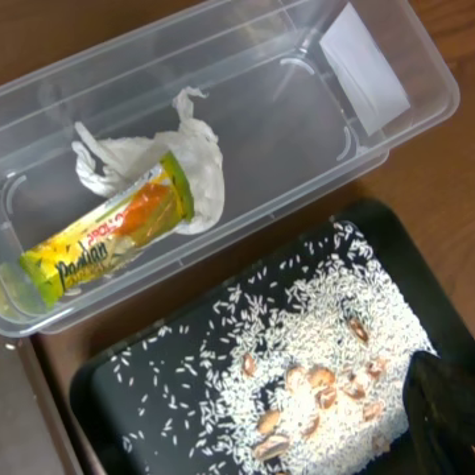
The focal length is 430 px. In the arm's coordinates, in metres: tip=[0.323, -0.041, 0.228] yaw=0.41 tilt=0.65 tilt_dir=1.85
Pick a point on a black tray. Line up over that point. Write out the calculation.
Black tray: at (102, 404)
Where the gripper would land: (156, 347)
Offset right in the picture ≈ -0.039 m
Offset up in the picture ≈ -0.041 m
Picture right, in the arm's axes = (cos(yaw), sin(yaw)) = (cos(0.41), sin(0.41)) = (0.917, 0.399)
Picture up, in the arm's axes = (-sin(yaw), cos(yaw)) = (-0.399, 0.917)
Move = offset right × picture right + offset up × picture up = -0.039 × (0.917, 0.399) + (-0.041) × (-0.399, 0.917) = (-0.019, -0.053) m
Target = tip + move = (0.323, -0.041) + (-0.019, -0.053) = (0.304, -0.094) m
Length of the move = √((-0.019)² + (-0.053)²) = 0.056 m
Lined up before moving (within 0.02 m)? 0.056 ≥ 0.02, so no
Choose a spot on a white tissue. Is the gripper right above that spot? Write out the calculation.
White tissue: at (128, 156)
Where the gripper would land: (156, 347)
Offset right in the picture ≈ -0.024 m
Offset up in the picture ≈ 0.139 m
Picture right, in the arm's axes = (cos(yaw), sin(yaw)) = (cos(0.41), sin(0.41)) = (0.917, 0.399)
Picture up, in the arm's axes = (-sin(yaw), cos(yaw)) = (-0.399, 0.917)
Move = offset right × picture right + offset up × picture up = -0.024 × (0.917, 0.399) + 0.139 × (-0.399, 0.917) = (-0.077, 0.118) m
Target = tip + move = (0.323, -0.041) + (-0.077, 0.118) = (0.246, 0.077) m
Length of the move = √((-0.077)² + 0.118²) = 0.141 m
Lined up (within 0.02 m)? 0.141 ≥ 0.02, so no
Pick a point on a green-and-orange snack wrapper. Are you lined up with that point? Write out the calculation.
Green-and-orange snack wrapper: at (87, 251)
Where the gripper would land: (156, 347)
Offset right in the picture ≈ -0.051 m
Offset up in the picture ≈ 0.068 m
Picture right, in the arm's axes = (cos(yaw), sin(yaw)) = (cos(0.41), sin(0.41)) = (0.917, 0.399)
Picture up, in the arm's axes = (-sin(yaw), cos(yaw)) = (-0.399, 0.917)
Move = offset right × picture right + offset up × picture up = -0.051 × (0.917, 0.399) + 0.068 × (-0.399, 0.917) = (-0.074, 0.042) m
Target = tip + move = (0.323, -0.041) + (-0.074, 0.042) = (0.249, 0.001) m
Length of the move = √((-0.074)² + 0.042²) = 0.085 m
Lined up (within 0.02 m)? 0.085 ≥ 0.02, so no
